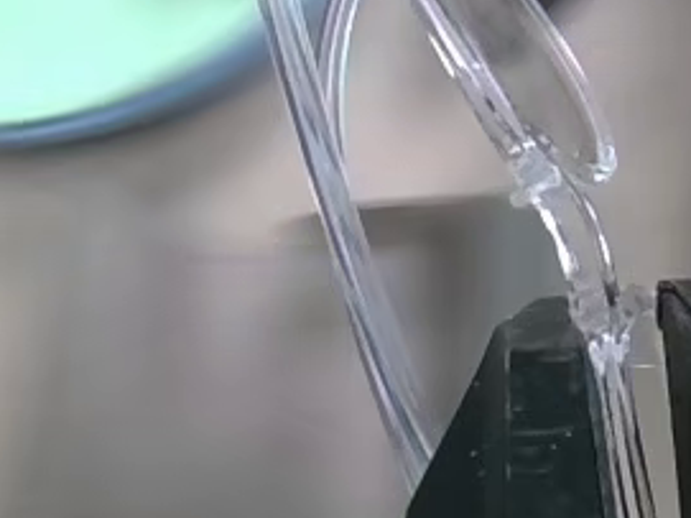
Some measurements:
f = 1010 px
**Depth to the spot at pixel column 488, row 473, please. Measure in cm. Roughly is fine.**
7

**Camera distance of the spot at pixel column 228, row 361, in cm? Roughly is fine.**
23

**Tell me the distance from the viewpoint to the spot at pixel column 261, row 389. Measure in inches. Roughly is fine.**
9

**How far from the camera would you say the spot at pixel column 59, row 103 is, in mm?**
250

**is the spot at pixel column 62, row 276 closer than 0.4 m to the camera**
yes

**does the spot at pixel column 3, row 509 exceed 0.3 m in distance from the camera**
no

